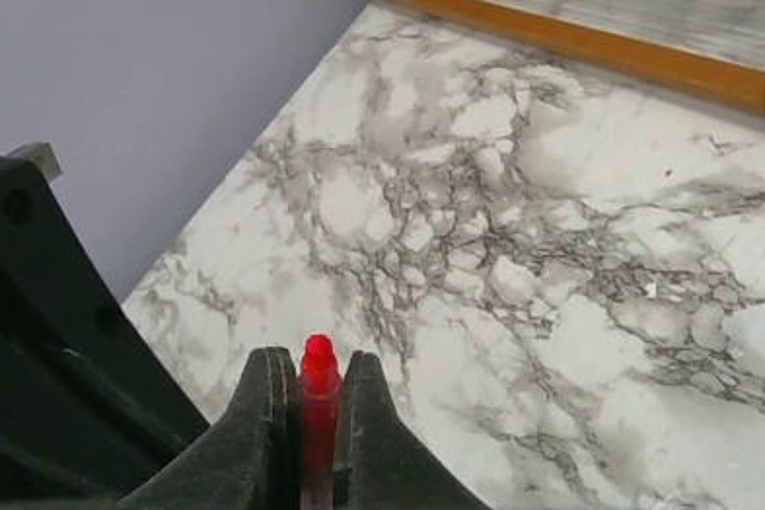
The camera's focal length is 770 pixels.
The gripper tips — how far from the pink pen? Roughly 25 mm.
